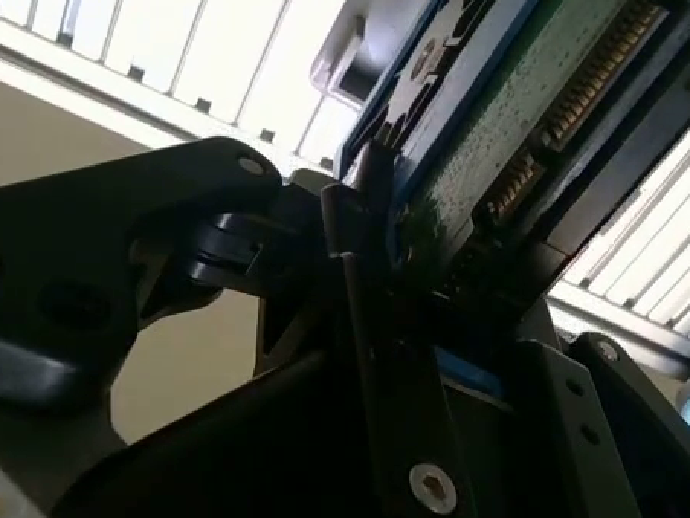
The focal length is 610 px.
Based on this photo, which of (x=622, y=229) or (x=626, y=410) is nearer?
(x=626, y=410)

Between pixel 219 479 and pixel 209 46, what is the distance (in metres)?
0.313

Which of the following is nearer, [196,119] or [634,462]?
[634,462]

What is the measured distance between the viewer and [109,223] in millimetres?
86

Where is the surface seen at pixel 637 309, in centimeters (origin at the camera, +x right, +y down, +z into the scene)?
(20.8, 3.6, 41.7)

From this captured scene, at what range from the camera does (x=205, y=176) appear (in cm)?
10.5

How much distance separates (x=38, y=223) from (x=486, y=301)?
0.071 m

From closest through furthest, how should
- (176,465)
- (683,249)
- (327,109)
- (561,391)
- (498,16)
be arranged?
(176,465) < (561,391) < (498,16) < (327,109) < (683,249)

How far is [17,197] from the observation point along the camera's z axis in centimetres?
8.2

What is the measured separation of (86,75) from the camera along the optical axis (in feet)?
1.168

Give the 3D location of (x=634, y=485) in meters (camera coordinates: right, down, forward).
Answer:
(0.048, 0.038, 0.099)

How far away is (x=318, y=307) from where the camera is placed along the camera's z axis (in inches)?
3.92

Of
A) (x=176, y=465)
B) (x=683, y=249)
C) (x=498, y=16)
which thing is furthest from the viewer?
(x=683, y=249)

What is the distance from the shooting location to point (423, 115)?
13.6 centimetres

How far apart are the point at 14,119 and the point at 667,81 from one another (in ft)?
1.268

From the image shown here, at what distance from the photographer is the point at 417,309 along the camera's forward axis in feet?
0.324

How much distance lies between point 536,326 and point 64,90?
0.334 m

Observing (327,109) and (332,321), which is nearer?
(332,321)

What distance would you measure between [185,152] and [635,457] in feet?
0.307

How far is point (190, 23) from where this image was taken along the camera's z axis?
0.332m

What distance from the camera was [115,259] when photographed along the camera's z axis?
0.081 meters

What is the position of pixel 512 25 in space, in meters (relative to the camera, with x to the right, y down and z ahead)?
(0.030, -0.042, 0.106)

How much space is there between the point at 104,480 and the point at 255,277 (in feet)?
0.172
